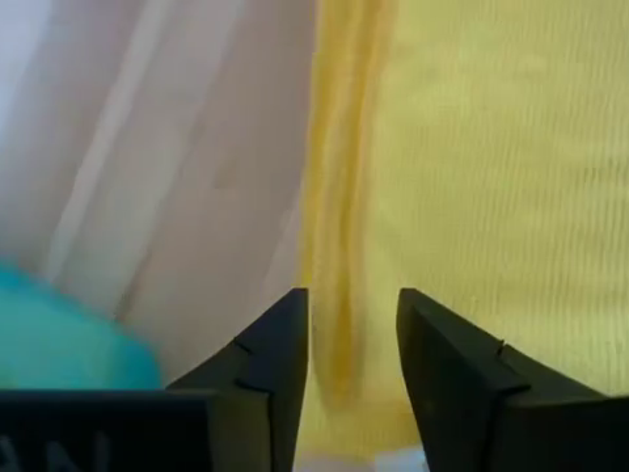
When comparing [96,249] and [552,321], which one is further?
[96,249]

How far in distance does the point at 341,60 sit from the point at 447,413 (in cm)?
12.1

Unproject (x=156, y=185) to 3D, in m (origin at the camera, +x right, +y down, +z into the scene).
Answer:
(-0.062, -0.020, 0.167)

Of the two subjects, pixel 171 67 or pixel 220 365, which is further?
pixel 171 67

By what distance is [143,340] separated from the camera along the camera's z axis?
0.521ft

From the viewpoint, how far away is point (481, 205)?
0.442ft

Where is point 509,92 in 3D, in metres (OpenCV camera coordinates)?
(0.063, -0.047, 0.137)

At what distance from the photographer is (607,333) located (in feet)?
0.40

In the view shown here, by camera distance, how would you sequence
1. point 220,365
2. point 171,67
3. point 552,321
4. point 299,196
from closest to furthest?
point 220,365
point 552,321
point 299,196
point 171,67

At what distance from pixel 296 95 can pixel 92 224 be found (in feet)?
0.32

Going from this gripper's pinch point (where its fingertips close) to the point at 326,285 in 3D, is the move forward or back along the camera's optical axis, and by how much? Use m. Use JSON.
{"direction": "forward", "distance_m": 0.029}

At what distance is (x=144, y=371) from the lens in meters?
0.15

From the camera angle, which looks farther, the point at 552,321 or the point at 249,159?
the point at 249,159

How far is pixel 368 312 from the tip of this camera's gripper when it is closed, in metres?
0.03

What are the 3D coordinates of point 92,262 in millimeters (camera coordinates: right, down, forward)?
(-89, 11, 169)

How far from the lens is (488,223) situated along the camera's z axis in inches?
5.25

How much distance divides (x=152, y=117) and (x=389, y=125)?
95 millimetres

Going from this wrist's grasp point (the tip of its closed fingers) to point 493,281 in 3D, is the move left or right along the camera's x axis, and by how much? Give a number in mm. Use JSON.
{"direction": "right", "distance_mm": 45}

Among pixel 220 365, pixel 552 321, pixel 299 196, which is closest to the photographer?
pixel 220 365

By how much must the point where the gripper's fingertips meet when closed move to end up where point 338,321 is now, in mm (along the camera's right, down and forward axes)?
(-3, 7, 26)

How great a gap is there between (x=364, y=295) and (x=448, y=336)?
0.194 ft

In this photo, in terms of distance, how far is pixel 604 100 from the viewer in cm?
13.0

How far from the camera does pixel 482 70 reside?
14.0 centimetres

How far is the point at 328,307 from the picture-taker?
5.37 inches

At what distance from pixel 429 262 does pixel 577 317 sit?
4.5 centimetres

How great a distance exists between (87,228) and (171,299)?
0.05 m

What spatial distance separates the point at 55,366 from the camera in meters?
0.15
